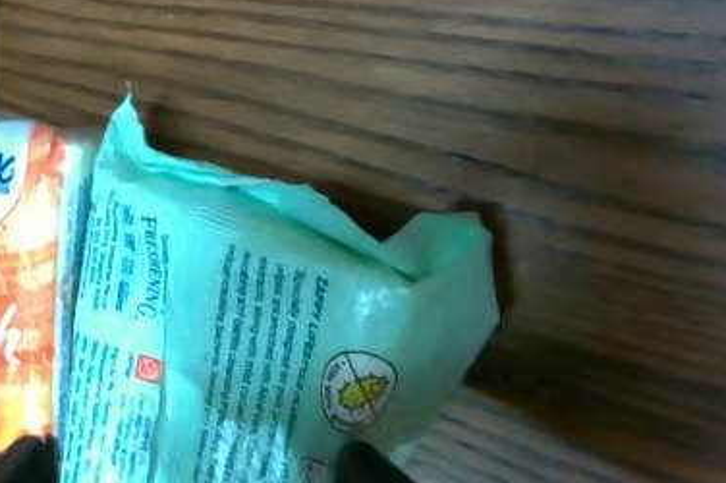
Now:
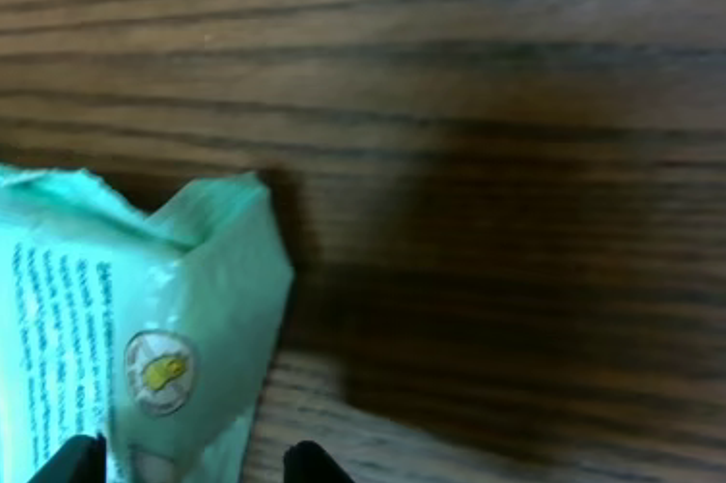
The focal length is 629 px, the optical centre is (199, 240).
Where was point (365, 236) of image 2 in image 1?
[585, 318]
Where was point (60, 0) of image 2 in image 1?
[307, 21]
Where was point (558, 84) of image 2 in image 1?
out of view
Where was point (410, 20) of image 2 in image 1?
[694, 117]
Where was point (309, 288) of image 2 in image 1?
[509, 354]
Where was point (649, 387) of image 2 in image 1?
out of view
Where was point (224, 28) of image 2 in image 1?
[481, 83]
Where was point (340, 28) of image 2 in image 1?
[612, 109]
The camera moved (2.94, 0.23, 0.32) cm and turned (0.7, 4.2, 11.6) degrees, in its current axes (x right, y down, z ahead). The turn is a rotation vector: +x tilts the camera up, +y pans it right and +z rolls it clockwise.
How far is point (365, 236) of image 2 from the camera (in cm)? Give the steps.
Match in image 1: (585, 318)
Lens distortion: small
With the camera's turn undone = (585, 318) rotated by (-0.7, -4.2, -11.6) degrees = (533, 251)
Parallax in x = 533 - 365 = 168 px
Pixels from centre = 533 - 199 = 334 px
Depth = (focal length * move right - pixels from centre * move ahead) / parallax = (629 * 2.94 - 334 * 0.32) / 168 = (1849.26 - 106.88) / 168 = 1742.38 / 168 = 10.4 cm
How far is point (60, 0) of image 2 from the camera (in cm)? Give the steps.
Match in image 1: (307, 21)
Lens distortion: small
With the camera's turn undone = (307, 21) rotated by (-0.7, -4.2, -11.6) degrees = (215, 19)
Parallax in x = 215 - 60 = 155 px
Pixels from centre = 215 - 199 = 16 px
Depth = (focal length * move right - pixels from centre * move ahead) / parallax = (629 * 2.94 - 16 * 0.32) / 155 = (1849.26 - 5.12) / 155 = 1844.14 / 155 = 11.9 cm
